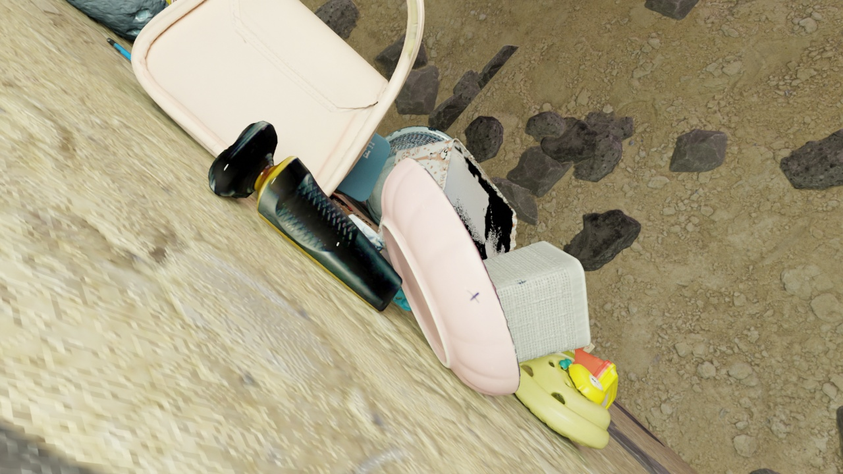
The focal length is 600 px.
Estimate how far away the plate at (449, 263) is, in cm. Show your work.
Edges: (397, 164), (497, 396)
Real size across the view ~ 19.1 cm
Size in pixels = sqrt((497 - 397)**2 + (396 - 164)**2) = 253 px
Distance = focal length * real size / size in pixels = 600 * 19.1 / 253 = 45.3 cm
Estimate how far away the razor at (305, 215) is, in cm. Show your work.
Edges: (231, 144), (389, 303)
Real size across the view ~ 16.1 cm
Size in pixels = sqrt((389 - 231)**2 + (303 - 144)**2) = 224 px
Distance = focal length * real size / size in pixels = 600 * 16.1 / 224 = 43.1 cm
